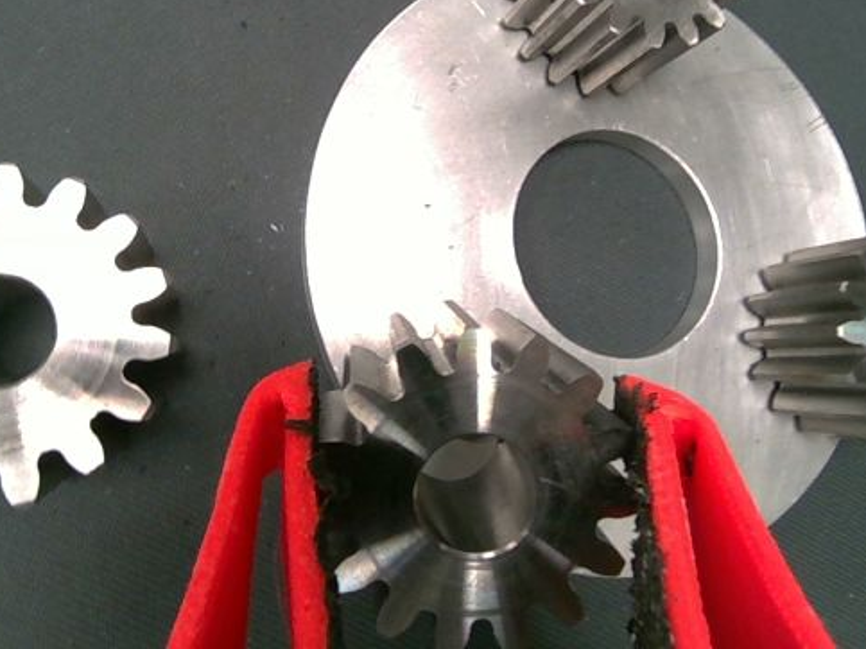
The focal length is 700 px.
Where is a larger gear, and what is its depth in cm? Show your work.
Location: (486, 432)
Opposite edges: (354, 477), (621, 477)
Apparent span = 621 - 354 = 267 px
Actual span ≈ 3.2 cm
Depth = focal length · actual span / apparent span = 700 · 3.2 / 267 = 8.4 cm
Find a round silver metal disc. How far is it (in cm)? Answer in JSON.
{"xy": [441, 121], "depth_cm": 14.4}
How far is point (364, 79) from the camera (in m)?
0.14
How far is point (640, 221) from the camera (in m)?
0.17
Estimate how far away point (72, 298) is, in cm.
10.8
